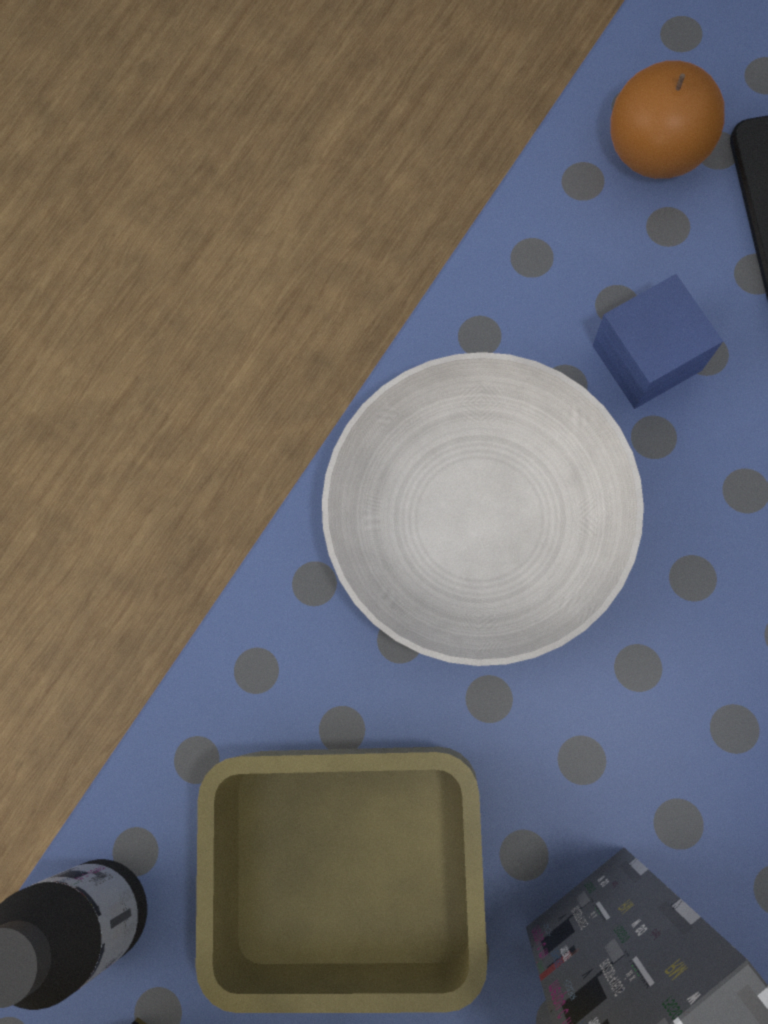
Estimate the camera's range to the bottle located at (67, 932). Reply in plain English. The bottle located at (67, 932) lies at roughly 397 mm from the camera.
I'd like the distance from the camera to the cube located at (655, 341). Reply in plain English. From where the picture was taken, the cube located at (655, 341) is about 468 mm away.
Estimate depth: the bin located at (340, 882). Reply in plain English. Measured from the camera, the bin located at (340, 882) is 467 mm away.
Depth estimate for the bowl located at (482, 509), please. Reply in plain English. From where the picture was taken, the bowl located at (482, 509) is about 498 mm away.
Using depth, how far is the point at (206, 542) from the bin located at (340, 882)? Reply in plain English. The estimated distance from the bin located at (340, 882) to the point at (206, 542) is 995 mm.
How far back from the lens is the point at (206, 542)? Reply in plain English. Measured from the camera, the point at (206, 542) is 1421 mm away.
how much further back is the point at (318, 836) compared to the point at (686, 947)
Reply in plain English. The depth gap between the point at (686, 947) and the farther point at (318, 836) is 174 mm.
